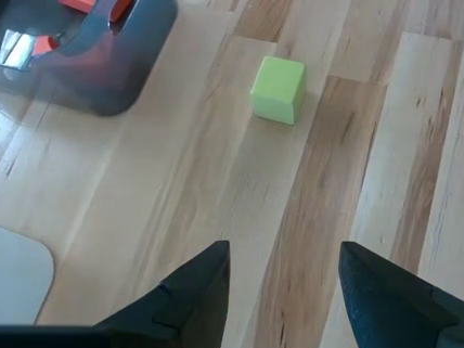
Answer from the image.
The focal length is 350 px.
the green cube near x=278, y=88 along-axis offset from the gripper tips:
0.137 m
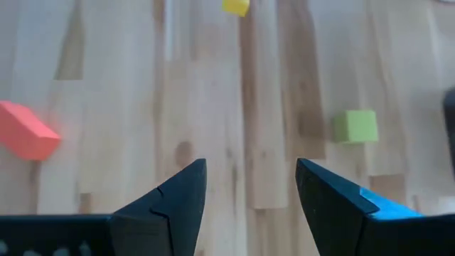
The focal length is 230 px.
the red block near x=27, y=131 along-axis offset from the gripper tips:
0.111 m
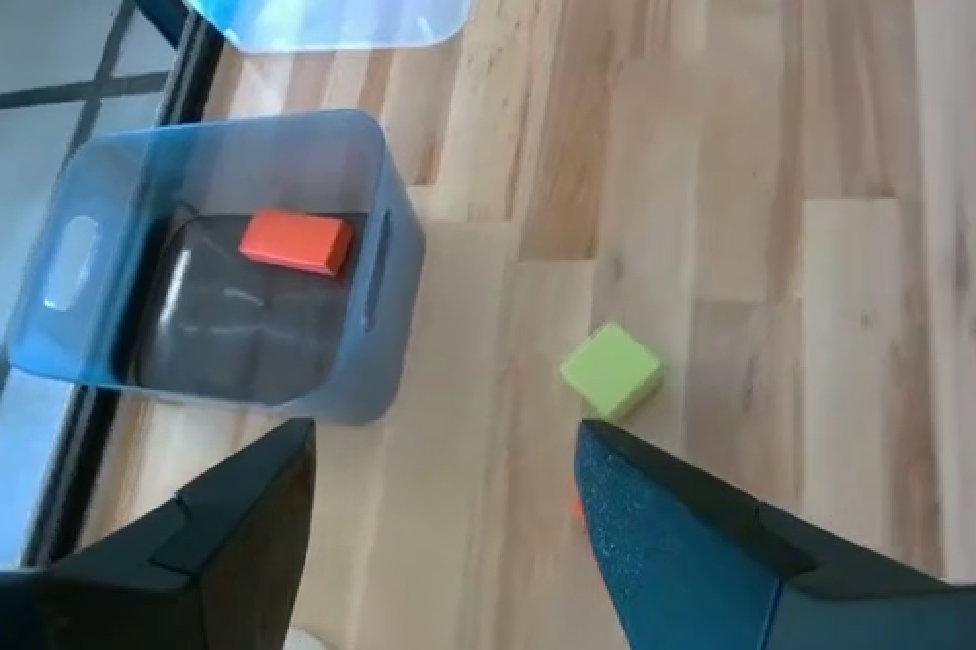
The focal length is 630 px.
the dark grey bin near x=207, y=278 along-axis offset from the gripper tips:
0.288 m
